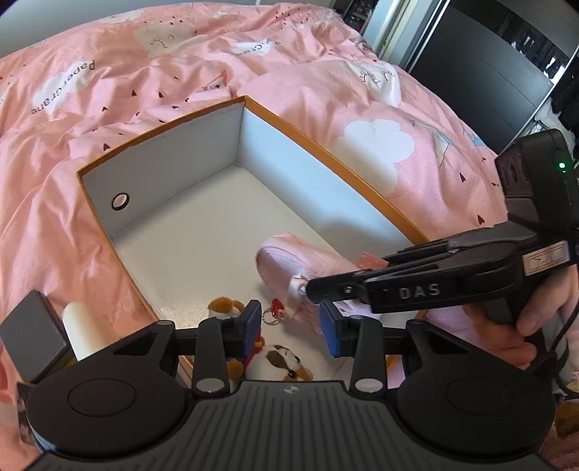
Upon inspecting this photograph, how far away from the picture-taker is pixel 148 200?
0.29 m

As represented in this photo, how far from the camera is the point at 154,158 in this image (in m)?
0.26

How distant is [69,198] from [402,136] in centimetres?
44.2

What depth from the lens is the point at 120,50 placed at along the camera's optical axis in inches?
16.22

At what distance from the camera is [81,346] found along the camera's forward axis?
6.29 inches

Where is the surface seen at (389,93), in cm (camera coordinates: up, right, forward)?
(35.4, 23.6, 54.3)

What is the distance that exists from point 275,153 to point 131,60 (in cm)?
47.9

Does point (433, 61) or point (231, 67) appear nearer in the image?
point (231, 67)

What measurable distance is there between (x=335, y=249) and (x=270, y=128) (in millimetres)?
171

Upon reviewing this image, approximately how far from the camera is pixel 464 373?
0.06 m

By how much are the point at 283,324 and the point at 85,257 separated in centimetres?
24.2

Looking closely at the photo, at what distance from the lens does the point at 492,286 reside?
0.10 metres

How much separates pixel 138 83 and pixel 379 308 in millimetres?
546

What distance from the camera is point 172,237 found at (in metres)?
0.30

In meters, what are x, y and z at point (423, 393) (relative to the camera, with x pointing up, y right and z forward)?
(-0.037, 0.033, 0.053)

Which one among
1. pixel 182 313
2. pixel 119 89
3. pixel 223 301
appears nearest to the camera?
pixel 223 301

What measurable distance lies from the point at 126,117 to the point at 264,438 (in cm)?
49.9

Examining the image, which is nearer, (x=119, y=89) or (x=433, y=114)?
(x=119, y=89)

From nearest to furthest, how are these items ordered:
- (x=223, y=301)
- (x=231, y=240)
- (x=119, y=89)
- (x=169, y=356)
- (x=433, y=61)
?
(x=169, y=356)
(x=223, y=301)
(x=231, y=240)
(x=119, y=89)
(x=433, y=61)

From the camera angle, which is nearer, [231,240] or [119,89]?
[231,240]

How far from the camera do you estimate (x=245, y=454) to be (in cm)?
3.9

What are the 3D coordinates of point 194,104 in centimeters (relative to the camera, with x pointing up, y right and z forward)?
(23.1, -16.2, 39.3)

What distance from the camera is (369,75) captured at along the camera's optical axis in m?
0.54
